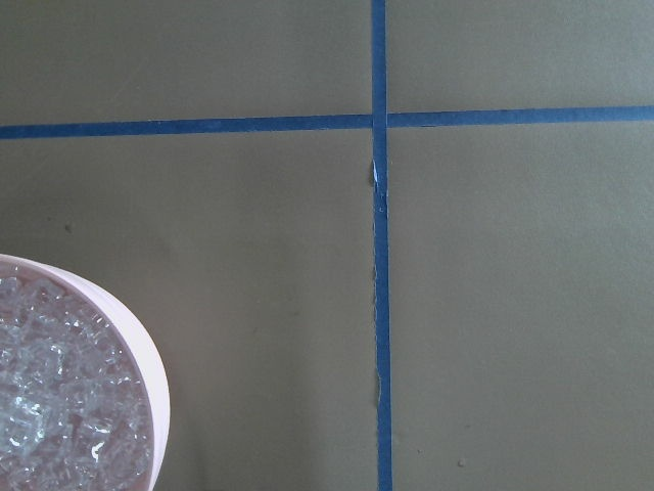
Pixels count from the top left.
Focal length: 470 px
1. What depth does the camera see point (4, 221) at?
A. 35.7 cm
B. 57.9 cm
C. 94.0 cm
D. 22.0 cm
A
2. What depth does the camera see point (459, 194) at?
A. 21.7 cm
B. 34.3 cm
B
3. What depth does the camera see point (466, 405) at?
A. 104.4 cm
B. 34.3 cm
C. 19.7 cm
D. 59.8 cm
B
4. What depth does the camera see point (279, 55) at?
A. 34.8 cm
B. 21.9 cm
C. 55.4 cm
A
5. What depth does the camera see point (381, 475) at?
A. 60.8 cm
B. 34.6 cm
B
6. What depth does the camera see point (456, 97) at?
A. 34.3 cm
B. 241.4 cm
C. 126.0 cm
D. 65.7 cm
A
